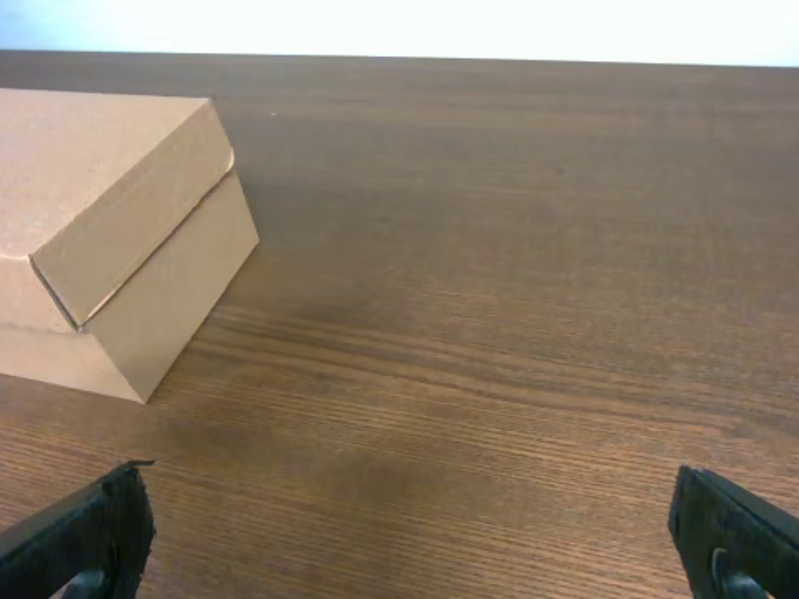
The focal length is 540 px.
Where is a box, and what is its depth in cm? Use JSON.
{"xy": [75, 238], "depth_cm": 21.9}
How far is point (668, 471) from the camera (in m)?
0.23
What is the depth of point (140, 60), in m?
0.62
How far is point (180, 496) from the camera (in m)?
0.24
